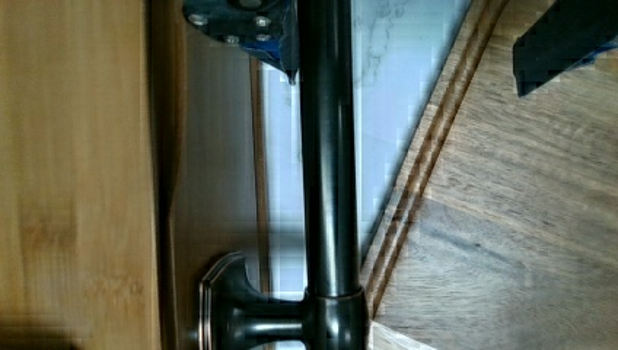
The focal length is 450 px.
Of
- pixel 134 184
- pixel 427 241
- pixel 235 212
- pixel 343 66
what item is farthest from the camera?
pixel 427 241

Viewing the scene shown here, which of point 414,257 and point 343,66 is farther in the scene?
point 414,257

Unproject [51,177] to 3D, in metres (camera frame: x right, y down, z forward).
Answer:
(-0.085, 0.002, 0.145)

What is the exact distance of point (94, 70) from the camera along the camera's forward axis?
5.52 inches

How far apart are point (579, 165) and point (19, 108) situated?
23.6 cm

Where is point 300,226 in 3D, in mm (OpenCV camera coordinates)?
(-8, 32, 257)

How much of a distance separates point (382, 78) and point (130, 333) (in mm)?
170

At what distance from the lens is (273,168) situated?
0.258 meters

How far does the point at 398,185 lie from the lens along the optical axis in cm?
23.5

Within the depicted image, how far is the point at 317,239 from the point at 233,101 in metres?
0.080

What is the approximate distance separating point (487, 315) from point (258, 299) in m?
0.121

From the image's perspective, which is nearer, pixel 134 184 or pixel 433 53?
pixel 134 184

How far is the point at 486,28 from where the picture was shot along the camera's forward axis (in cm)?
22.2

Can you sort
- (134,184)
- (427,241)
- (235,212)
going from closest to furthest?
(134,184) → (235,212) → (427,241)

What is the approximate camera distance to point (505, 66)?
0.727ft

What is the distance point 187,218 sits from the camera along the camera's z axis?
16.3cm

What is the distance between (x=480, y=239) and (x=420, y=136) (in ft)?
0.199

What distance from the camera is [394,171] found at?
242mm

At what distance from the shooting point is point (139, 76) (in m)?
0.138

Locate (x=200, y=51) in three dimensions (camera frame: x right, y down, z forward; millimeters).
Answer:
(-45, -46, 174)

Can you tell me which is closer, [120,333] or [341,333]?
[120,333]

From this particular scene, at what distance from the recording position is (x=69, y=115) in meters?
0.143

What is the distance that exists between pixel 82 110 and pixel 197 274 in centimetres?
7.1
